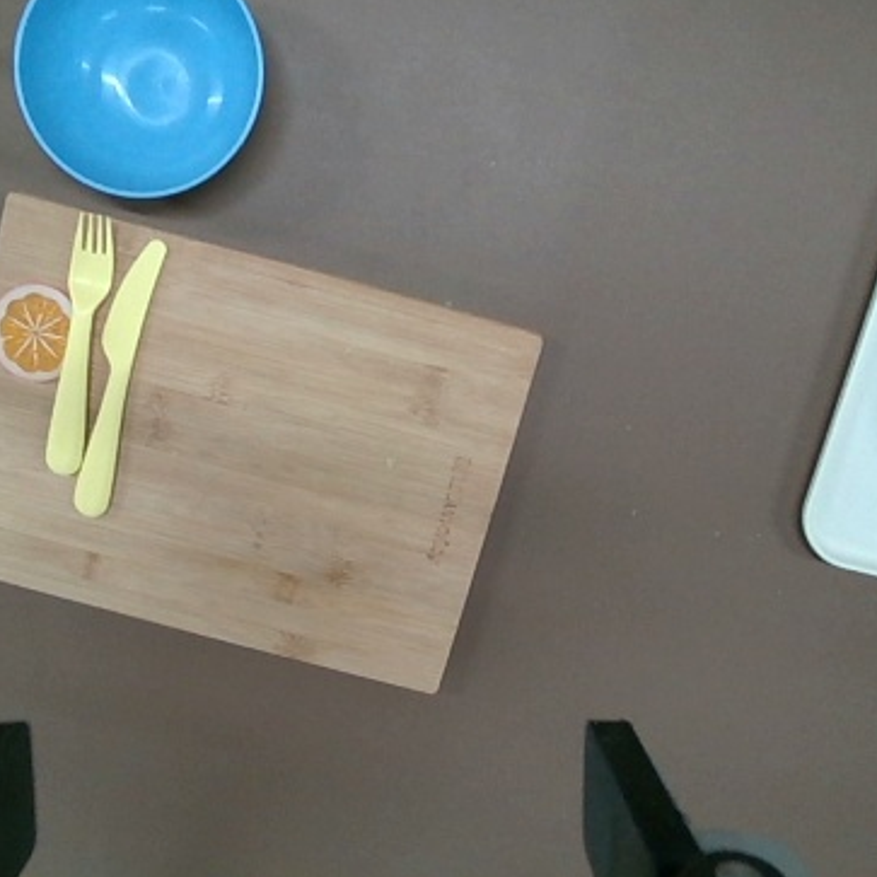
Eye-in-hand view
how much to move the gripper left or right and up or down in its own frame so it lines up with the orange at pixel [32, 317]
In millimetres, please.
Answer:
192 mm left, 69 mm up
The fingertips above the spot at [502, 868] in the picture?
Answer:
yes
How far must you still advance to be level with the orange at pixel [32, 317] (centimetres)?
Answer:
40.0 cm
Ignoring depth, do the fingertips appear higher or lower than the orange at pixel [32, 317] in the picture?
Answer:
lower
